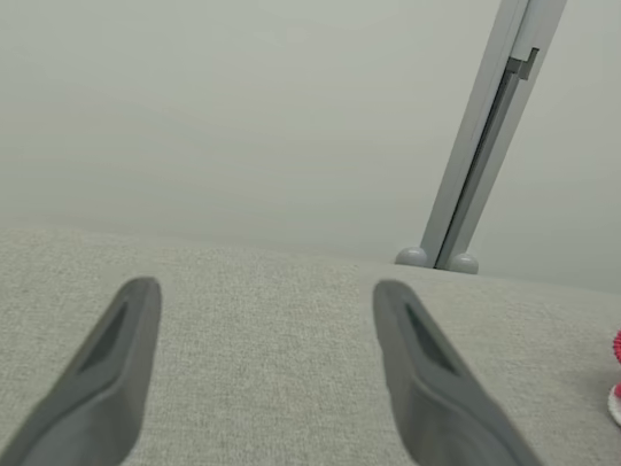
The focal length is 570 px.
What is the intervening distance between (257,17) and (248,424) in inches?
18.96

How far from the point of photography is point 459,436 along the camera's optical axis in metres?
0.074

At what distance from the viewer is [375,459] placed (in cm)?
24.1

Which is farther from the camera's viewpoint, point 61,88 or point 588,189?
point 588,189

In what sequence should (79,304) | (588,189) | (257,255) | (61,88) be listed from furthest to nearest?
1. (588,189)
2. (61,88)
3. (257,255)
4. (79,304)

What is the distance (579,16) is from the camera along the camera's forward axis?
0.632m

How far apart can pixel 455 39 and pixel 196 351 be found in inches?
19.31

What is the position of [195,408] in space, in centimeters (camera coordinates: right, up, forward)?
(-5.2, -8.0, 25.0)

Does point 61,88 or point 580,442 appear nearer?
point 580,442

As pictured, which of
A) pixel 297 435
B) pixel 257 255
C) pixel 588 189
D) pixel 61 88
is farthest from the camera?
pixel 588 189

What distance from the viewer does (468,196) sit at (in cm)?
72.9

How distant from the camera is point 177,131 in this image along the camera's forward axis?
2.165 ft

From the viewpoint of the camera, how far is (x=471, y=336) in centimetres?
34.5

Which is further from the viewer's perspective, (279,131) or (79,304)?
(279,131)

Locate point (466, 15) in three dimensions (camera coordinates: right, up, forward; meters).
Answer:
(0.167, 0.234, 0.622)

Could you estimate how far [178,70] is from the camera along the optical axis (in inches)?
24.81

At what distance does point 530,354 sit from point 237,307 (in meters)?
0.177

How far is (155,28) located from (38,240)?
326 millimetres

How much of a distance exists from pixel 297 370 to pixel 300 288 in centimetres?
8.5

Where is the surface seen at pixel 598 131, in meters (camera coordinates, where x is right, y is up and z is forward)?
(0.344, 0.121, 0.692)

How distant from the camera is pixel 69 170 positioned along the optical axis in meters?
0.673

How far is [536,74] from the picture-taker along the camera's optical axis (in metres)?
0.659

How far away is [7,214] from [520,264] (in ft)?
2.205
